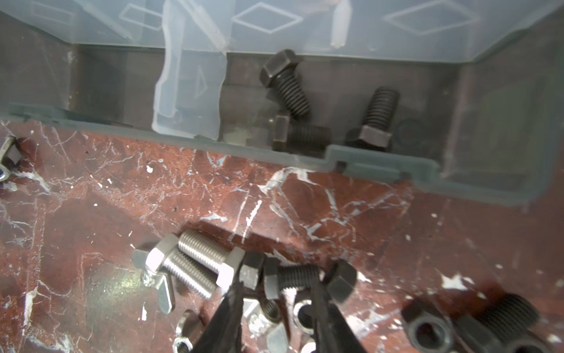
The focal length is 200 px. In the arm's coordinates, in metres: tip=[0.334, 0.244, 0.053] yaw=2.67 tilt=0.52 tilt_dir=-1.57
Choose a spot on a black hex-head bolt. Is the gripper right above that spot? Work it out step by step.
Black hex-head bolt: pixel (277, 72)
Where the gripper would land: (286, 260)
Error right in the picture ≈ -0.002 m
Error up in the picture ≈ 0.105 m
Picture right, in the arm's axes = (cos(yaw), sin(yaw)) = (cos(2.67), sin(2.67)) = (-0.891, 0.454)
Picture up, in the arm's axes = (-sin(yaw), cos(yaw)) = (-0.454, -0.891)
Move = error right × picture right + error up × picture up = -0.002 × (-0.891, 0.454) + 0.105 × (-0.454, -0.891) = (-0.046, -0.094) m
Target = tip + move = (0.334, 0.244) + (-0.046, -0.094) = (0.288, 0.150) m
Distance to move = √((-0.046)² + (-0.094)²) = 0.105 m
Lined up (within 0.02 m)? 0.105 ≥ 0.02, so no
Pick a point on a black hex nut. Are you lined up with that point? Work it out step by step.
Black hex nut: pixel (427, 330)
Where the gripper would land: (286, 260)
Error right in the picture ≈ 0.081 m
Error up in the picture ≈ -0.032 m
Picture right, in the arm's axes = (cos(yaw), sin(yaw)) = (cos(2.67), sin(2.67)) = (-0.891, 0.454)
Picture up, in the arm's axes = (-sin(yaw), cos(yaw)) = (-0.454, -0.891)
Move = error right × picture right + error up × picture up = 0.081 × (-0.891, 0.454) + (-0.032) × (-0.454, -0.891) = (-0.058, 0.065) m
Target = tip + move = (0.334, 0.244) + (-0.058, 0.065) = (0.276, 0.309) m
Distance to move = √((-0.058)² + 0.065²) = 0.087 m
Lined up (within 0.02 m)? 0.087 ≥ 0.02, so no
